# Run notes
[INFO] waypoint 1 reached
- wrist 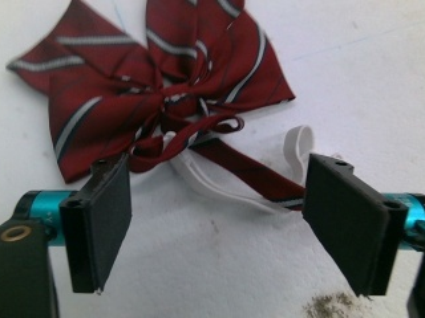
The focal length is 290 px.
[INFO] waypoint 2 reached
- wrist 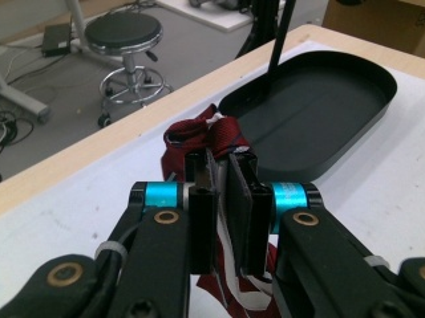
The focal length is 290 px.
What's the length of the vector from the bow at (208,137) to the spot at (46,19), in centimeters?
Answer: 188.3 cm
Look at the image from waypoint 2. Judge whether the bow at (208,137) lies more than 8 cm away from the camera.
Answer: Yes
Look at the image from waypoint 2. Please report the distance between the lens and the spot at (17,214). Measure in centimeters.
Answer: 29.6 cm
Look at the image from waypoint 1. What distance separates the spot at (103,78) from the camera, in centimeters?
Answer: 15.0 cm
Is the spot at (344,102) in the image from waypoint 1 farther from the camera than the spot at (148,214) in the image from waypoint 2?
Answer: Yes
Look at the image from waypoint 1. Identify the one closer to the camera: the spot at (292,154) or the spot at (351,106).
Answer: The spot at (292,154)
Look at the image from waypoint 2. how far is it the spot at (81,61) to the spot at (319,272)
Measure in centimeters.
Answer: 206.4 cm
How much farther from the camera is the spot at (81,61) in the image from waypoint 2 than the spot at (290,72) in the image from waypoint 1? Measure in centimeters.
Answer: 162.9 cm
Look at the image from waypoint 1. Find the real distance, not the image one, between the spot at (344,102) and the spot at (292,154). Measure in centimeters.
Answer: 5.8 cm
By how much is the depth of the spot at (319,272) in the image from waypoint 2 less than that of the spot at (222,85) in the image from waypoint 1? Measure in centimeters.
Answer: 9.5 cm
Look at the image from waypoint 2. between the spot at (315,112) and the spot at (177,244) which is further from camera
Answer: The spot at (315,112)
